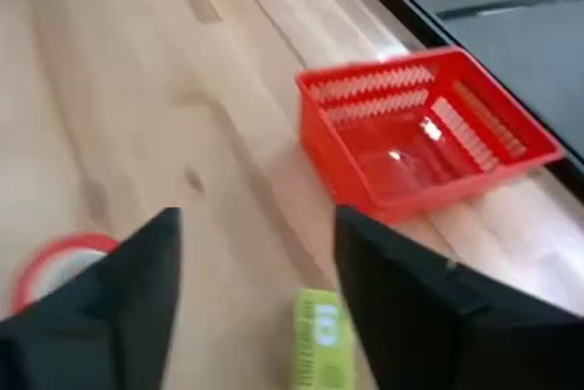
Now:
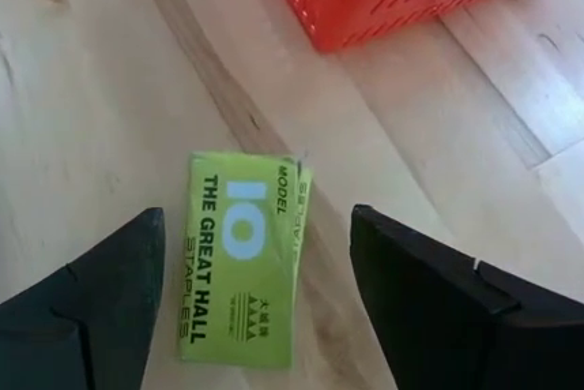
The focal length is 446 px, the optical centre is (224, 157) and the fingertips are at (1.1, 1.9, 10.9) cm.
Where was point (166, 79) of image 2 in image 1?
[263, 243]
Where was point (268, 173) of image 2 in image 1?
[335, 301]
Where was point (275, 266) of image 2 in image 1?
[343, 349]
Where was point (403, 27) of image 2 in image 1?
[403, 219]
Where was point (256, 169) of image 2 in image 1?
[329, 298]
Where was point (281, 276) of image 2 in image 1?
[346, 355]
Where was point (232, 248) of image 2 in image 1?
[321, 339]
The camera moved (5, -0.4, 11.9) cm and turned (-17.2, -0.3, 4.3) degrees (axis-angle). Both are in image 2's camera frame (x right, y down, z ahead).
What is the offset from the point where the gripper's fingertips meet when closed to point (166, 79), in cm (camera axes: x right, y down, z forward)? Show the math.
In image 1: (263, 243)
Lens distortion: small
Corrected for the turn = (263, 243) rotated by (17.2, 0.3, -4.3) degrees = (266, 105)
Shift in x = 266 - 166 = 100 px
Pixels from centre = 266 - 224 = 42 px
Depth = (focal length × move right - pixels from centre × move ahead) / shift = (446 × 5 - 42 × 11.9) / 100 = (2230 - 499.8) / 100 = 1730.2 / 100 = 17.3 cm
Right of the camera = (x - centre x) × depth / focal length = (166 - 224) × 17.3 / 446 = -2.2 cm
Down from the camera = (y - centre y) × depth / focal length = (79 - 157) × 17.3 / 446 = -3.0 cm
From the fingertips = (right, down, depth) - fingertips = (-2.2, -3.0, 17.3) - (1.1, 1.9, 10.9) = (-3.3, -4.9, 6.4) cm
Between the fingers? no
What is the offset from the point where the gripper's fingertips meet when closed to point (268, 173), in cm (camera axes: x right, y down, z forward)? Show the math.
In image 1: (335, 301)
Lens distortion: small
Corrected for the turn = (335, 301) rotated by (17.2, 0.3, -4.3) degrees = (337, 154)
Shift in x = 337 - 268 = 69 px
Pixels from centre = 337 - 224 = 113 px
Depth = (focal length × move right - pixels from centre × move ahead) / shift = (446 × 5 - 113 × 11.9) / 69 = (2230 - 1344.7) / 69 = 885.3 / 69 = 12.8 cm
Right of the camera = (x - centre x) × depth / focal length = (268 - 224) × 12.8 / 446 = 1.3 cm
Down from the camera = (y - centre y) × depth / focal length = (173 - 157) × 12.8 / 446 = 0.5 cm
From the fingertips = (right, down, depth) - fingertips = (1.3, 0.5, 12.8) - (1.1, 1.9, 10.9) = (0.2, -1.4, 1.9) cm
Between the fingers? no
